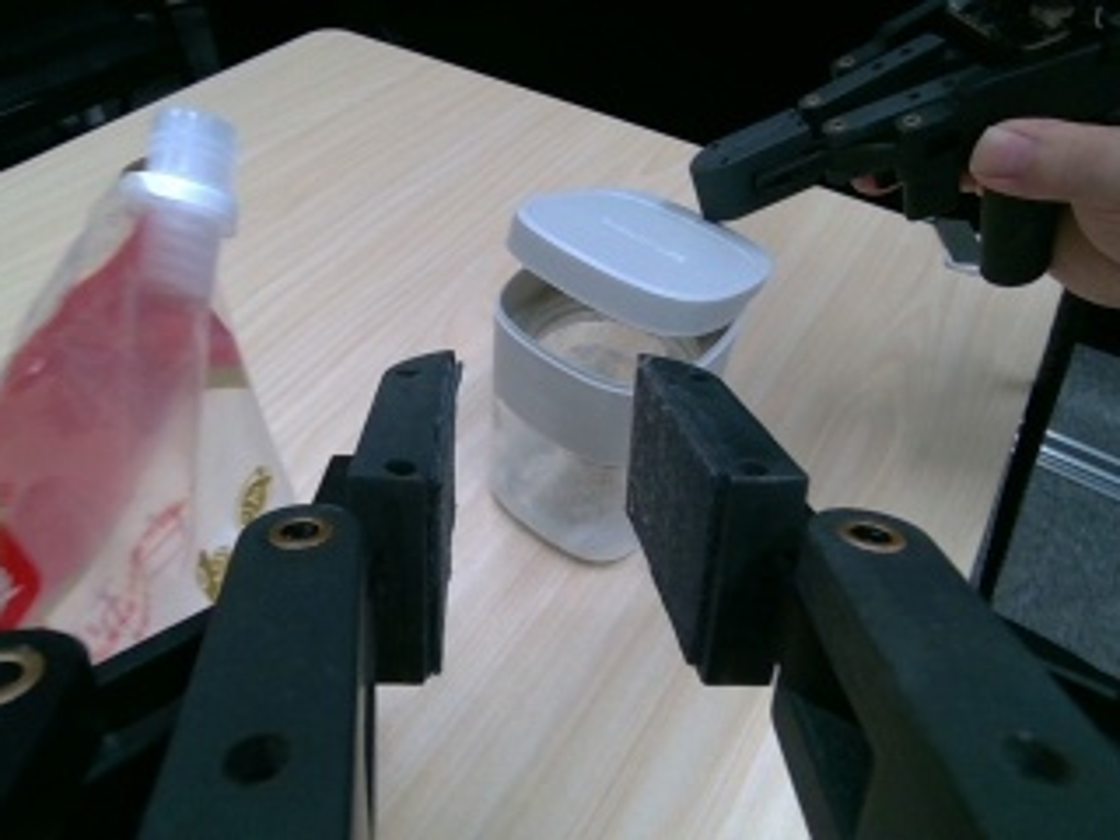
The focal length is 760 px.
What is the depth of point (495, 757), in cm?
25.9
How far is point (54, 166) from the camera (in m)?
0.508
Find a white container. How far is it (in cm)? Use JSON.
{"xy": [638, 281], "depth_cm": 23.0}
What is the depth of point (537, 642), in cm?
28.7
